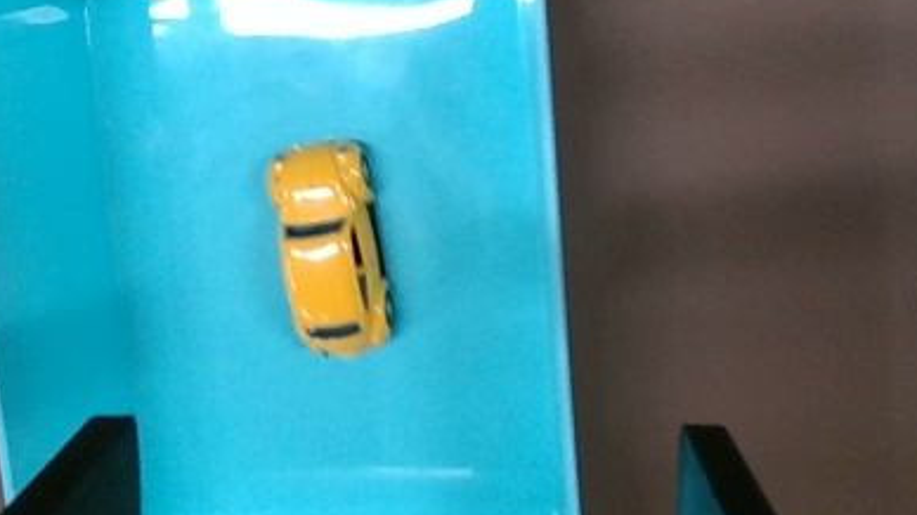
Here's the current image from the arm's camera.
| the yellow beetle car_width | 4 cm. |
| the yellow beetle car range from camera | 43 cm. |
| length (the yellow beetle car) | 10 cm. |
